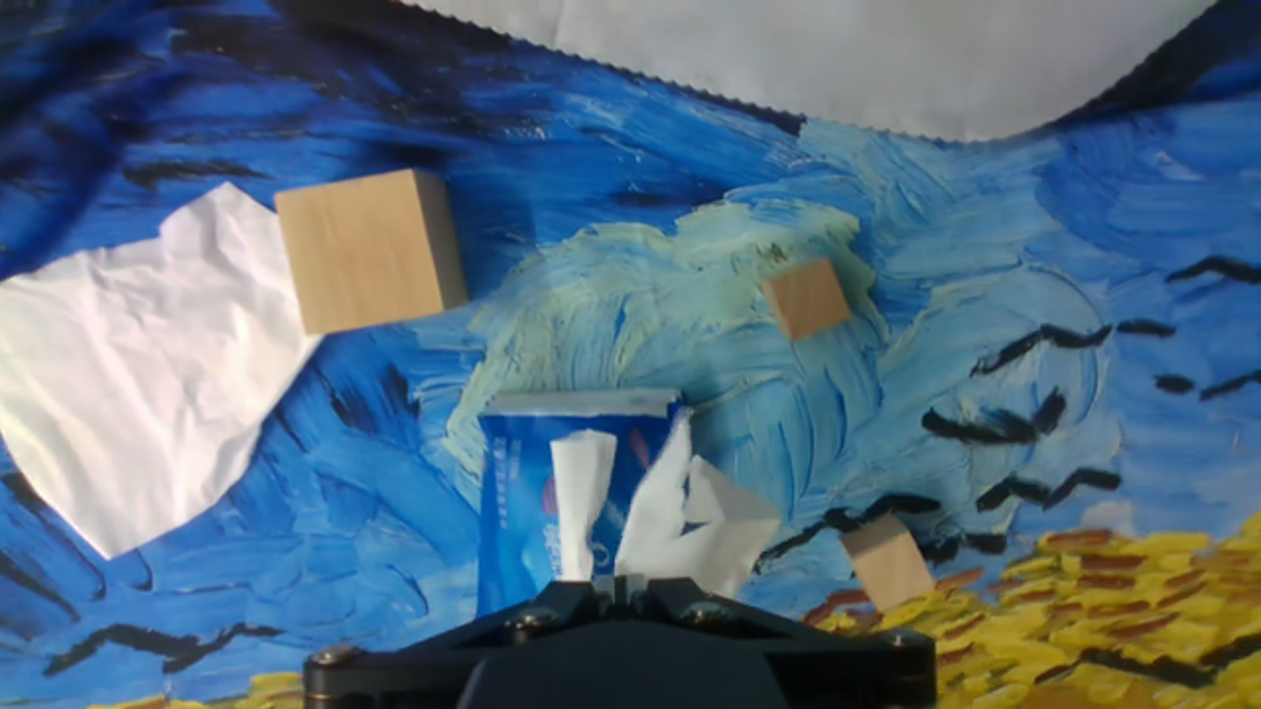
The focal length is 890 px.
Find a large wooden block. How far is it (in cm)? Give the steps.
Location: (369, 227)
Edges: (357, 179), (386, 322)
Apparent span = √((386 − 357)² + (322 − 179)²) = 146 px
Real span ≈ 6.0 cm
Depth = focal length × real span / apparent span = 890 × 6.0 / 146 = 36.6 cm
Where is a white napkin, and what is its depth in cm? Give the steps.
Location: (154, 345)
Edges: (106, 251), (215, 500)
Apparent span = √((215 − 106)² + (500 − 251)²) = 272 px
Real span ≈ 12.8 cm
Depth = focal length × real span / apparent span = 890 × 12.8 / 272 = 41.9 cm
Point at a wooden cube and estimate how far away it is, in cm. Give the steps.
Location: (802, 292)
Edges: (775, 313), (840, 286)
Apparent span = √((840 − 775)² + (313 − 286)²) = 70 px
Real span ≈ 3.2 cm
Depth = focal length × real span / apparent span = 890 × 3.2 / 70 = 40.7 cm
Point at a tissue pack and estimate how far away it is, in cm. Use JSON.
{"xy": [527, 420], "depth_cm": 39.6}
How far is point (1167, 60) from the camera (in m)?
0.401
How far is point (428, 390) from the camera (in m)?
0.435
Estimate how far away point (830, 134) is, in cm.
42.5
